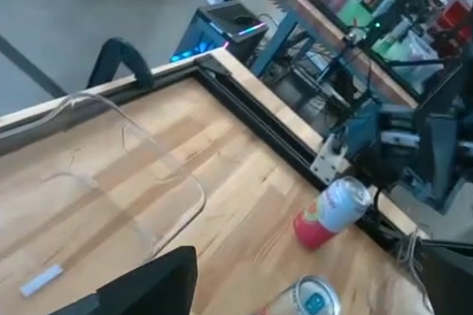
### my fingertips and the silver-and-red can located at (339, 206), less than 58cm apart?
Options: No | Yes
Yes

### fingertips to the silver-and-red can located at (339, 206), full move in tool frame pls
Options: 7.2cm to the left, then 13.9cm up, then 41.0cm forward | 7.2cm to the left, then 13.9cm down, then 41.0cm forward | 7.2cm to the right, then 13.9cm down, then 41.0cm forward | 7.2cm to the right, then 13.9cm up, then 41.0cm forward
7.2cm to the right, then 13.9cm down, then 41.0cm forward

